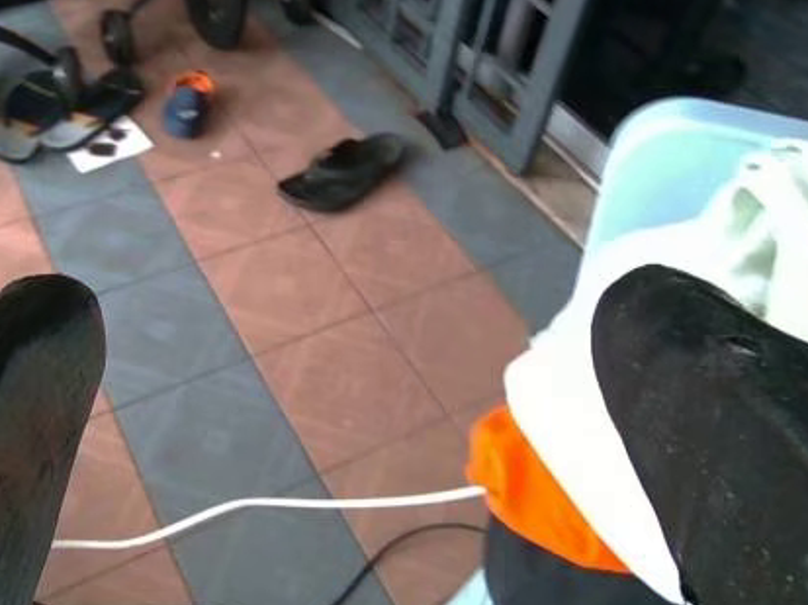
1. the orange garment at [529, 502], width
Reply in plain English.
Just about 2.3 cm.
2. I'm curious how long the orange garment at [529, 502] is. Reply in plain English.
Probably 6.2 cm.
